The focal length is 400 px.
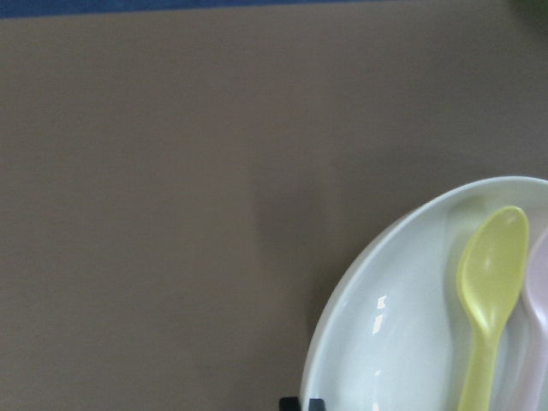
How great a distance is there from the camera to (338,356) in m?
0.168

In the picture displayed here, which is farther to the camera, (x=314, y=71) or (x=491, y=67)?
(x=491, y=67)

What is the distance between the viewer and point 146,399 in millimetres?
176

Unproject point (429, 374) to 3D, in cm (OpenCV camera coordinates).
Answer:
(7.2, 7.8, 18.4)

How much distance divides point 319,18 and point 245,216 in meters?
0.094

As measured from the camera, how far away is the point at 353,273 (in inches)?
6.56

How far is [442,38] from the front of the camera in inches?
7.60

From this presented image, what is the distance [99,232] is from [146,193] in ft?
0.082

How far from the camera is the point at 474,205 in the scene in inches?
7.11

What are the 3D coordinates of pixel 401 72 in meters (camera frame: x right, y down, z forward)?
(0.061, -0.064, 0.189)

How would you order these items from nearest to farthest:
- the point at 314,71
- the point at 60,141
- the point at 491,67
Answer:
the point at 60,141 → the point at 314,71 → the point at 491,67

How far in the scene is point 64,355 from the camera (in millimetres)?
168

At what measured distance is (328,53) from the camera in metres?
0.180

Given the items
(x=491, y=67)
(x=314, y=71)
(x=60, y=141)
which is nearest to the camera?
(x=60, y=141)

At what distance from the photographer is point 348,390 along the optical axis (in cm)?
17.0

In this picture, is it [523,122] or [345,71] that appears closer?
[345,71]

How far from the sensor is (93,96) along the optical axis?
0.523 ft

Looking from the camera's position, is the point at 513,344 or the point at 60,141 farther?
the point at 513,344

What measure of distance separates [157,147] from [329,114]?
0.078 metres

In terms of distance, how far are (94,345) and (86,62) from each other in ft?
0.385

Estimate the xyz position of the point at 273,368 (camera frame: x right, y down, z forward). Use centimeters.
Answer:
(0.0, 7.6, 18.8)

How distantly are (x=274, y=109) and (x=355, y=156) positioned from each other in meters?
0.045

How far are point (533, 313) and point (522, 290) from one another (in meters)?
0.012
